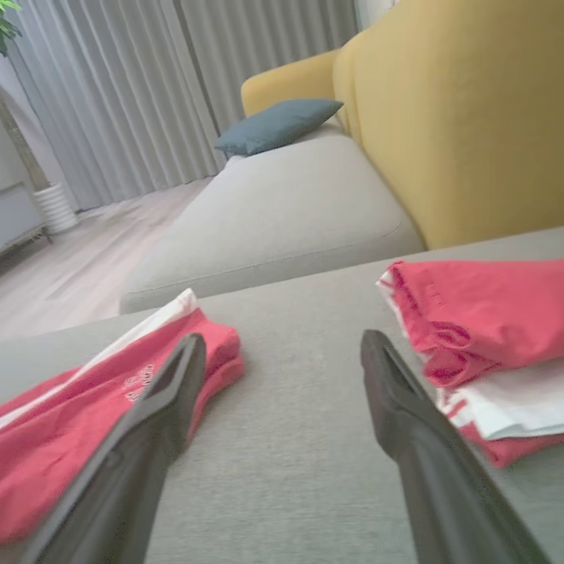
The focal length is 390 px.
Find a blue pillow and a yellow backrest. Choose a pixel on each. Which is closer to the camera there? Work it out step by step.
Blue pillow: at (272, 128), depth ~ 159.8 cm
Yellow backrest: at (518, 100), depth ~ 43.9 cm
Compare the depths: 43.9 < 159.8
Closer: yellow backrest
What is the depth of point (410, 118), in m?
0.60
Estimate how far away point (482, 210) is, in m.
0.52
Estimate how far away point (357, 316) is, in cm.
33.7
